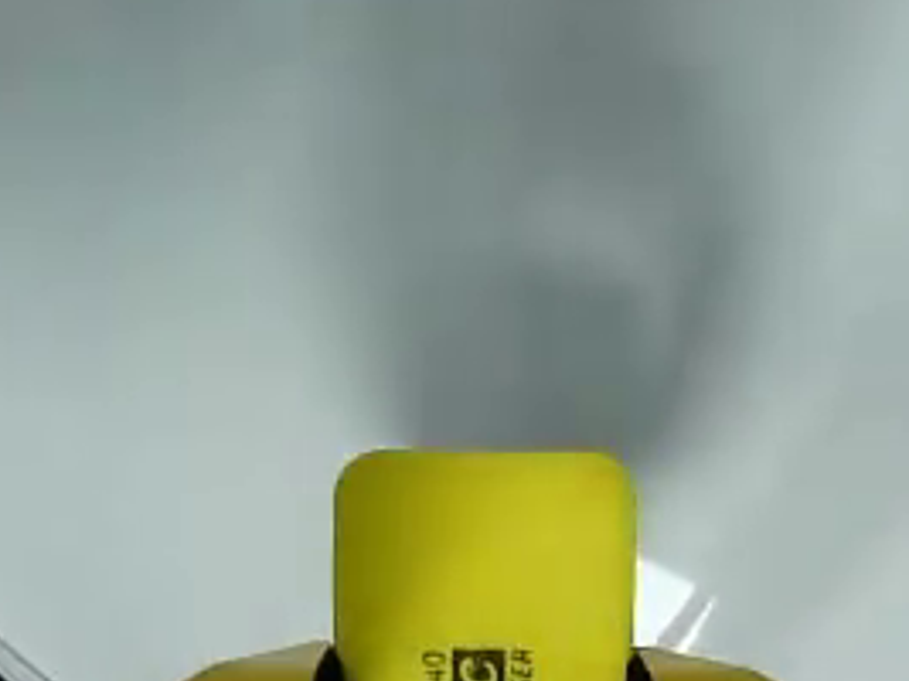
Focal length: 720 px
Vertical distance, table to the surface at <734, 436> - 0.000 metres.
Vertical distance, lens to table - 0.172 metres.
